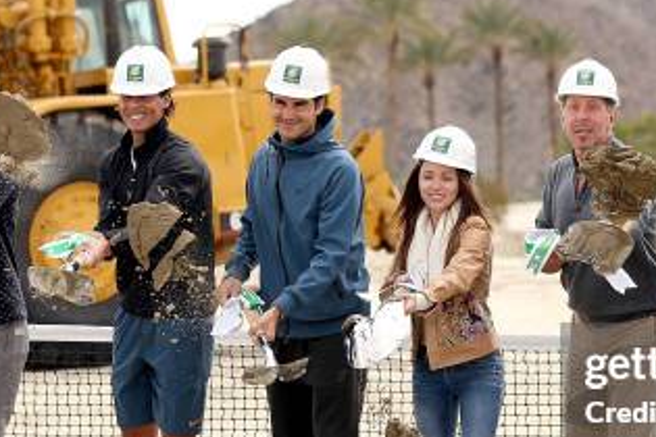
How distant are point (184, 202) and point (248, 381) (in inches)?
29.4

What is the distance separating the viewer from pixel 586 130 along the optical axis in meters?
7.48

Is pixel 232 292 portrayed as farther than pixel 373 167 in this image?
No

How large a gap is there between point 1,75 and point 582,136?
9768mm

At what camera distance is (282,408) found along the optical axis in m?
7.81

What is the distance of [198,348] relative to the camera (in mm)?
7850

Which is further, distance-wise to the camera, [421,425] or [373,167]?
[373,167]

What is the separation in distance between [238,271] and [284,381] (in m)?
0.50

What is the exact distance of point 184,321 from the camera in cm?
780

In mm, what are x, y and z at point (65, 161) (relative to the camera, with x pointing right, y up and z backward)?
(-2051, 448, -15764)

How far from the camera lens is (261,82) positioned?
56.1ft

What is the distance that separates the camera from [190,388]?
7791 millimetres

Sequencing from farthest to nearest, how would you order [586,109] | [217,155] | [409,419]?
[217,155]
[409,419]
[586,109]

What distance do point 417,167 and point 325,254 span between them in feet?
1.69

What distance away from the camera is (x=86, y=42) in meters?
16.7

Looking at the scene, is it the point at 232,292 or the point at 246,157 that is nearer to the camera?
the point at 232,292

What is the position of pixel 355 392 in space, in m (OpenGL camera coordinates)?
(0.10, -0.68, -7.74)

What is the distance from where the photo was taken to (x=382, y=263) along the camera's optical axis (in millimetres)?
26905

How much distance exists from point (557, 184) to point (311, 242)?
975mm

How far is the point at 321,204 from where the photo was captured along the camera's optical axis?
25.0 feet

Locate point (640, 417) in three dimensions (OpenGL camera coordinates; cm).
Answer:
(117, -75, -742)

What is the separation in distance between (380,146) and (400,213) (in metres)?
10.7

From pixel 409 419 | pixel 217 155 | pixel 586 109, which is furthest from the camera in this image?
pixel 217 155
